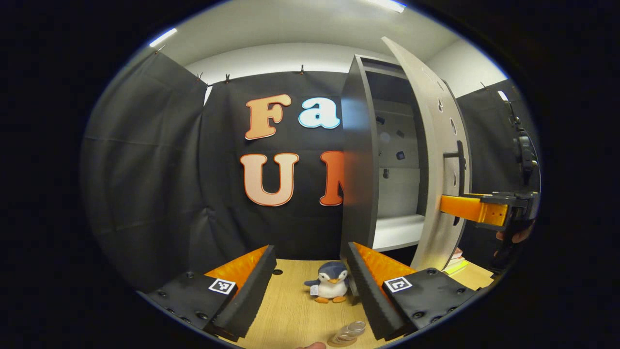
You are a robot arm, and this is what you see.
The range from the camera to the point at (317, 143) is 79cm.
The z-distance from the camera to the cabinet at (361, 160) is 41cm.
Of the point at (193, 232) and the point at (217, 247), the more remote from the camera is the point at (217, 247).
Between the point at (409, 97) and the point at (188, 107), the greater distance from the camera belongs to the point at (188, 107).
